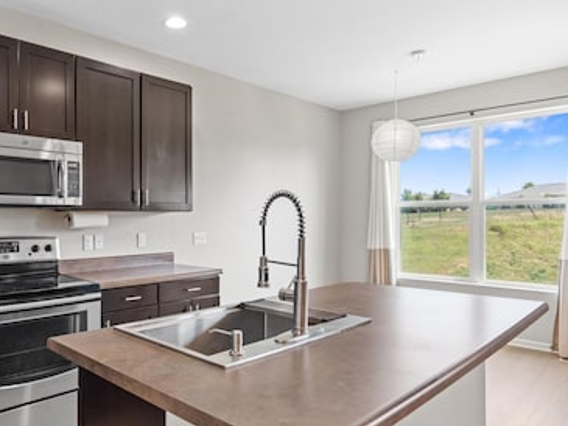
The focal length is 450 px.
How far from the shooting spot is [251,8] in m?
3.00

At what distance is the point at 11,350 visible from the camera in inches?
84.3

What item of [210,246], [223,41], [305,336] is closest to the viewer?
[305,336]

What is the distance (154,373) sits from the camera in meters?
1.04

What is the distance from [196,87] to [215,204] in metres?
1.10

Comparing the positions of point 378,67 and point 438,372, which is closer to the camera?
point 438,372

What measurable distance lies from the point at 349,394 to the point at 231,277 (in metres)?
3.50

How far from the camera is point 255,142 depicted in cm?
474

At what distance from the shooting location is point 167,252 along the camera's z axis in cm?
376

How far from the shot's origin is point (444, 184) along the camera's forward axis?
5.46 metres

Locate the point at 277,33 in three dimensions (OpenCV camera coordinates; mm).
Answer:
(-74, -1344, 3433)

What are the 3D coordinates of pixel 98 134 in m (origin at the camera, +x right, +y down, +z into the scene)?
(-1.30, -0.55, 2.94)

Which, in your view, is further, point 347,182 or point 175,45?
point 347,182

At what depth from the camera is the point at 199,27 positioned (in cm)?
322

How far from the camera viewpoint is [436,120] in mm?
5360

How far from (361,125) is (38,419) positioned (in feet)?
16.0

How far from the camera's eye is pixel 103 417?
1272 millimetres

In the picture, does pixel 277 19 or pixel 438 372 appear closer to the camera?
pixel 438 372

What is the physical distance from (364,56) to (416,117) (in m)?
1.66

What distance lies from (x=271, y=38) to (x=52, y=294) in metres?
2.47

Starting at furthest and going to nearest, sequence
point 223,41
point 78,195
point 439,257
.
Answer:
point 439,257 > point 223,41 > point 78,195

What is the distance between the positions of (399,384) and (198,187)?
3.23 m

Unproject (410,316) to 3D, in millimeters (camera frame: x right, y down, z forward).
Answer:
(470, 406, 1852)
